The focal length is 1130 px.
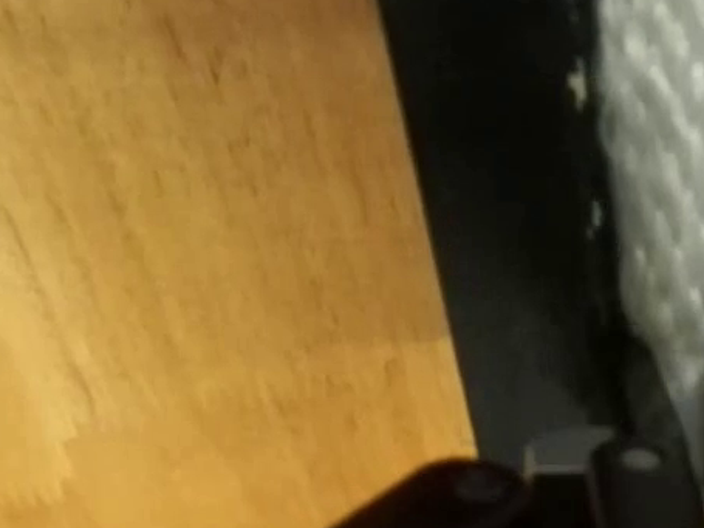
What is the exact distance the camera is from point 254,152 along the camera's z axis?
215mm

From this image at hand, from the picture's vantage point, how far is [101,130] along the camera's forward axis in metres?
0.213

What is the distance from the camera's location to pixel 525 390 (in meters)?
0.173

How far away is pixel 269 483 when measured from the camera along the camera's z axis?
0.258m

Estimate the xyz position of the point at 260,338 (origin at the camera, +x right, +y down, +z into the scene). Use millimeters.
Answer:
(-18, 15, 237)

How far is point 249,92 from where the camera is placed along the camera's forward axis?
0.209m

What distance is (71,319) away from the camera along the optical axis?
0.235m

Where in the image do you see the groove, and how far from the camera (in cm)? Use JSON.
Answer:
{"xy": [584, 157], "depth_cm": 15.3}

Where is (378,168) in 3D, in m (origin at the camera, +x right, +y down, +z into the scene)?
(0.005, -0.018, 0.216)

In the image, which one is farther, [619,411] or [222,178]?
[222,178]

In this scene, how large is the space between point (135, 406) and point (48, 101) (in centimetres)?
7.0

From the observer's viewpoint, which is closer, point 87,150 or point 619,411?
point 619,411

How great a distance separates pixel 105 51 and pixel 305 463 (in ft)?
0.331

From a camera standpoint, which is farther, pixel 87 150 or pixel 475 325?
pixel 87 150

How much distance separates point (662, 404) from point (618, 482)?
26mm

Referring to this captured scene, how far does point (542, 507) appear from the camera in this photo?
12.5 cm

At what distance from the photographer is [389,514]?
11.5cm
